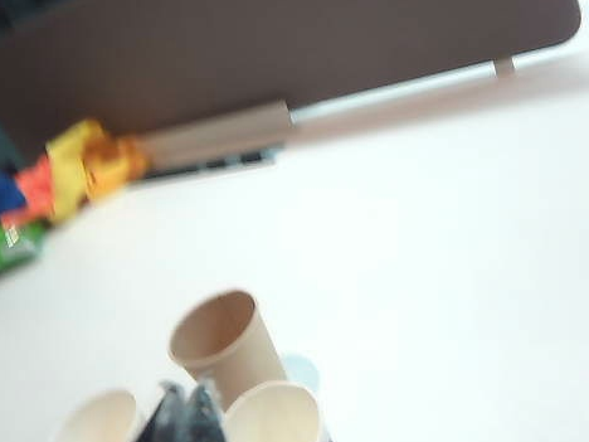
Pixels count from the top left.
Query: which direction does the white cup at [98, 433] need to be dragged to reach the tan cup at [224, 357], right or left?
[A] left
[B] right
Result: B
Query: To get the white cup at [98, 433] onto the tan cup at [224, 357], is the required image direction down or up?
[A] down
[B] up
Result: B
